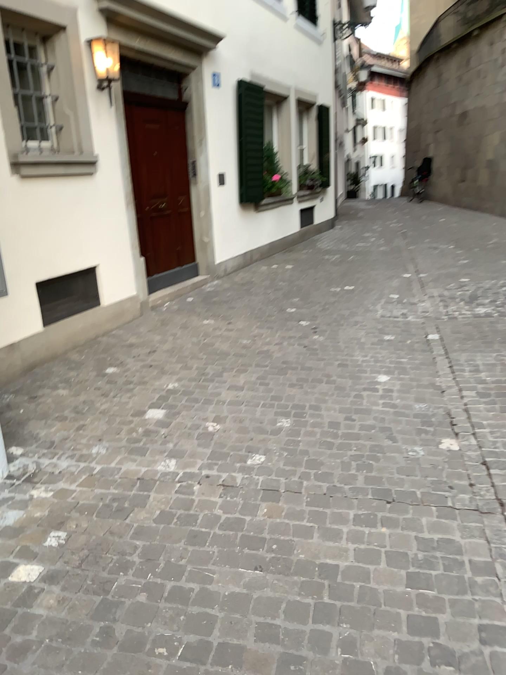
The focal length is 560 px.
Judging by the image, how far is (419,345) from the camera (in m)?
4.50

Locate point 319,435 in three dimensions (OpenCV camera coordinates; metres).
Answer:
(0.36, 0.55, 3.11)

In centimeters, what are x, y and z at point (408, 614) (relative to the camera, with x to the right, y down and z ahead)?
(52, 94, 189)

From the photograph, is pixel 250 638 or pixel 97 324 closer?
pixel 250 638

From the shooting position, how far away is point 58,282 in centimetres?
439

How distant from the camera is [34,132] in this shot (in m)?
4.14

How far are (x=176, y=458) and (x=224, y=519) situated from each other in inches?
22.9

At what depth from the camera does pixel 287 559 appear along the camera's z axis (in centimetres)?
217

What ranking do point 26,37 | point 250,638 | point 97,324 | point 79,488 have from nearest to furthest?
point 250,638
point 79,488
point 26,37
point 97,324

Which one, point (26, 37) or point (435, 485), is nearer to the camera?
point (435, 485)

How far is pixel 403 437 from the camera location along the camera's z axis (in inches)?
120

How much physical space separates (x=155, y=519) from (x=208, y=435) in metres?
0.78

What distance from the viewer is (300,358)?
4.24 meters

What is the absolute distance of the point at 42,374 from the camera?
404cm

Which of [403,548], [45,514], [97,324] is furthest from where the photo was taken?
[97,324]

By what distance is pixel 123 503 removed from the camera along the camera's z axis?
2531 millimetres

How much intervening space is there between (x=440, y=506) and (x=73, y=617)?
5.08 ft

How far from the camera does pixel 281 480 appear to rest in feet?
8.84

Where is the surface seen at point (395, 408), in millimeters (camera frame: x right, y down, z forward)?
(855, 442, 3400)

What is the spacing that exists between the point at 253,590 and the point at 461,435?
159 centimetres

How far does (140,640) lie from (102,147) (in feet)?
13.9

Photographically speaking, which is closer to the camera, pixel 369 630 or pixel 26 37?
pixel 369 630

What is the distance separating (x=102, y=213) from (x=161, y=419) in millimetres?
2383
